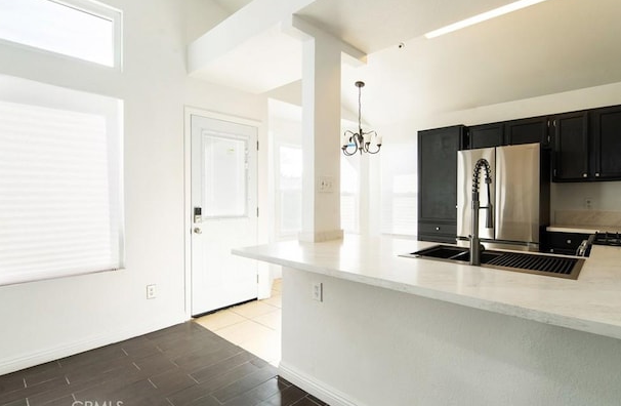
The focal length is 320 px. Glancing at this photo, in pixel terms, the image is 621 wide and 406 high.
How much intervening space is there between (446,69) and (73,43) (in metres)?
3.74

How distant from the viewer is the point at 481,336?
133 centimetres

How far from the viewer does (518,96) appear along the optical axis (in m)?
3.89

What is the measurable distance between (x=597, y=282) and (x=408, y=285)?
0.66 metres

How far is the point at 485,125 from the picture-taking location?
397 cm

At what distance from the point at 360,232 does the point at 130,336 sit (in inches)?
152

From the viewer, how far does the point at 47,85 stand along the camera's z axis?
248cm

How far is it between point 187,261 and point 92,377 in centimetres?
122

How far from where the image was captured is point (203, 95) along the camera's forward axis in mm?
3356

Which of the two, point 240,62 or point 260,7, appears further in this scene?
point 240,62

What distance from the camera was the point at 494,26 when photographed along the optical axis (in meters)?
3.03

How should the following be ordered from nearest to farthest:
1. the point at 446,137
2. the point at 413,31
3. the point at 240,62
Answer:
the point at 413,31 < the point at 240,62 < the point at 446,137

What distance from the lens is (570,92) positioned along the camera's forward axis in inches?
142

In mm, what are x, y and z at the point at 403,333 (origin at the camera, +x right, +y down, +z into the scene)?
(466, 655, 1590)

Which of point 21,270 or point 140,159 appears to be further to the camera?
point 140,159

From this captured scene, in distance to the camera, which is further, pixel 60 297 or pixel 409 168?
pixel 409 168

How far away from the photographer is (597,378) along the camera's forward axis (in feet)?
3.55

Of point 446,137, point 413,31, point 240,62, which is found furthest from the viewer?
point 446,137

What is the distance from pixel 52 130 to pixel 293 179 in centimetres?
297

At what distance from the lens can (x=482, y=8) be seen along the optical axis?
1893 millimetres

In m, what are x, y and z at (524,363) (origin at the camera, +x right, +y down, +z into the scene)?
(0.83, 0.62, 1.22)

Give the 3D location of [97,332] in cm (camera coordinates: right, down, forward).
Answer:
(-178, 109, 271)

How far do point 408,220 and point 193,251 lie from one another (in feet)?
10.9
